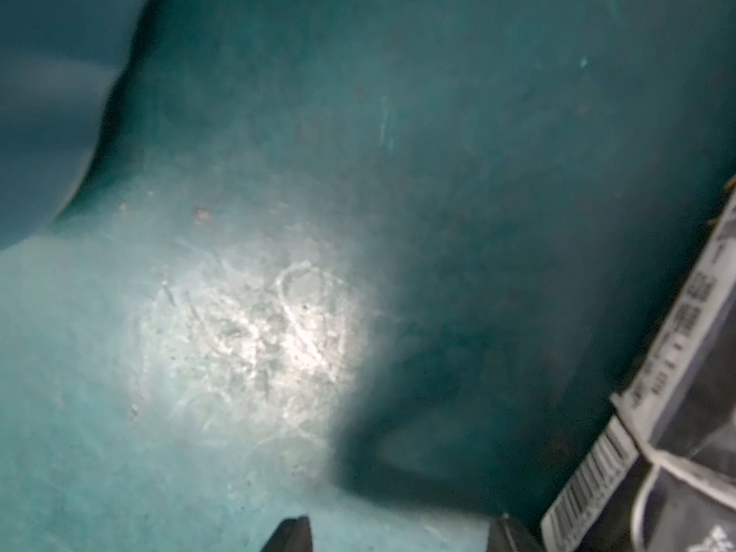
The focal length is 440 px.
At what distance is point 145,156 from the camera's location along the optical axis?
0.332 feet

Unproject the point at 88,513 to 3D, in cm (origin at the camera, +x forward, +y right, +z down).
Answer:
(12.5, -8.1, 6.5)

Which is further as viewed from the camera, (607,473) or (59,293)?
(59,293)

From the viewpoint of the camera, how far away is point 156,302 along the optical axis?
0.108m

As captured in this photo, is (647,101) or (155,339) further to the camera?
(155,339)

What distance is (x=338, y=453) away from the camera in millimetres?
109

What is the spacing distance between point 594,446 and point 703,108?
7.0 centimetres

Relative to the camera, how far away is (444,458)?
0.346 feet

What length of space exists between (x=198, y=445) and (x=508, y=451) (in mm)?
80

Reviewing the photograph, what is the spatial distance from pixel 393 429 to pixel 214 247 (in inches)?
2.33

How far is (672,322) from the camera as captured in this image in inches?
3.34

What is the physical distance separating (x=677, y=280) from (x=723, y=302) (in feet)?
0.059

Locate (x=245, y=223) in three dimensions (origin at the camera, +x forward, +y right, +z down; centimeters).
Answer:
(10.1, -2.8, -1.1)

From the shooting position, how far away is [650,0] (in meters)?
0.082

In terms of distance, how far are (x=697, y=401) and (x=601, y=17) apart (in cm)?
6.7

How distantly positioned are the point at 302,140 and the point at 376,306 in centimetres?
3.7

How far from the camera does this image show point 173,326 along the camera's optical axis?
0.357ft

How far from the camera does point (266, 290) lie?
104mm

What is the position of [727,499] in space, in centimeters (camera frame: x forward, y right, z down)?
(7.3, 6.3, 3.7)

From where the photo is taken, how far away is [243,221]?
10.1 cm
